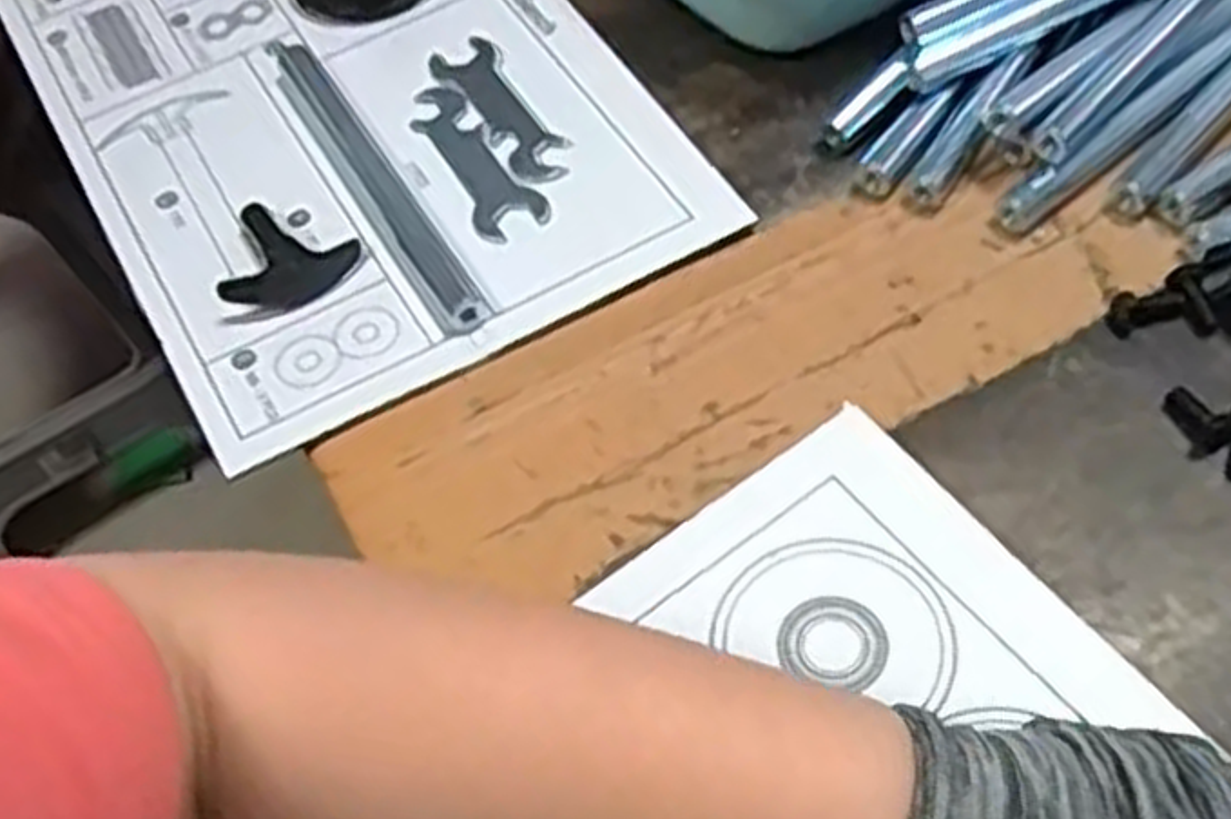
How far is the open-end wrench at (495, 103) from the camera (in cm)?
54.5
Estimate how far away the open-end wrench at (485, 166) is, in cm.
53.2
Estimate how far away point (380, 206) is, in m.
0.514
